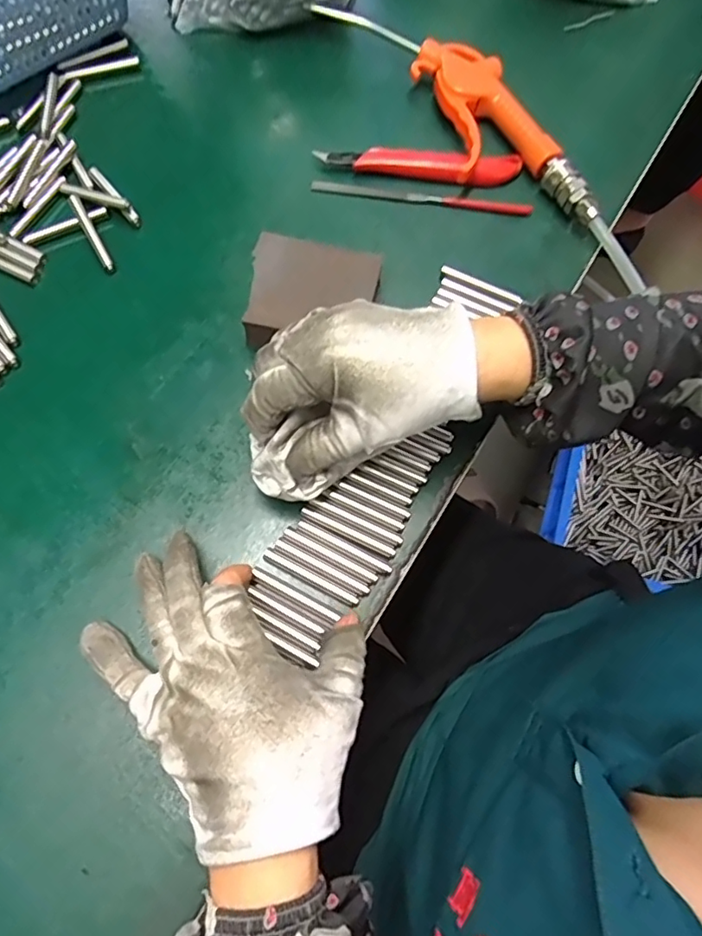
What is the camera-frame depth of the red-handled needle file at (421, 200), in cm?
39.6
